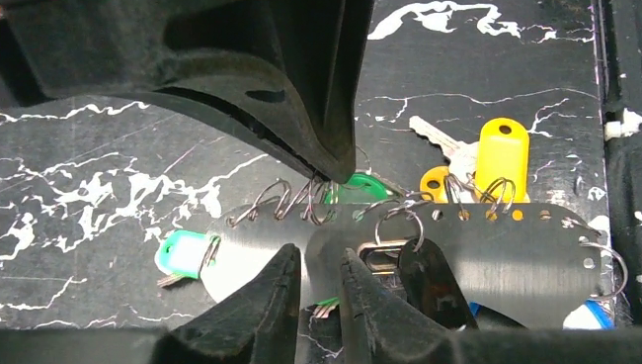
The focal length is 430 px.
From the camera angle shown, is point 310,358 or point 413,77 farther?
point 413,77

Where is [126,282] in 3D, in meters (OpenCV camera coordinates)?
(-0.104, 0.054, 0.227)

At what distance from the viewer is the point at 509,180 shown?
0.592ft

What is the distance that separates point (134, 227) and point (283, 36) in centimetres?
17.9

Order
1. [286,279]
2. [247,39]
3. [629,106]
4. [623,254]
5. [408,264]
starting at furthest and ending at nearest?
[629,106] → [623,254] → [408,264] → [286,279] → [247,39]

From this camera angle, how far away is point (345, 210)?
161 millimetres

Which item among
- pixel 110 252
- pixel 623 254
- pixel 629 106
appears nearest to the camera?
pixel 623 254

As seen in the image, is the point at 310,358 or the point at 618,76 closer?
the point at 310,358

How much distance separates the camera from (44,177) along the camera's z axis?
0.28 m

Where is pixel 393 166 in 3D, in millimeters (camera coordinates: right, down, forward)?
(36, -7, 213)

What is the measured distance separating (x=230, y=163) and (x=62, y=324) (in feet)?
0.41

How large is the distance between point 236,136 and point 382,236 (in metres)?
0.07

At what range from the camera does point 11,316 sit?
238 mm

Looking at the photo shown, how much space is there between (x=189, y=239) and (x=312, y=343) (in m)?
0.08

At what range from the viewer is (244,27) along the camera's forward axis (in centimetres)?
7.7

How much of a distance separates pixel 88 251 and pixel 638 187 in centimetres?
28.0

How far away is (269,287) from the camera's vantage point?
100mm

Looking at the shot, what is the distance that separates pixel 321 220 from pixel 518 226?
2.86 inches

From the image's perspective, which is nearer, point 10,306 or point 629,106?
point 629,106

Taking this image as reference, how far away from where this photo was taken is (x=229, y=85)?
7.7cm

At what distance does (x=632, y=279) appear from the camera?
6.54 inches

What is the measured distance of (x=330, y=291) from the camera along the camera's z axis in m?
0.16

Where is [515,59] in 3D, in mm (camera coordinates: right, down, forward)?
(100, -63, 221)
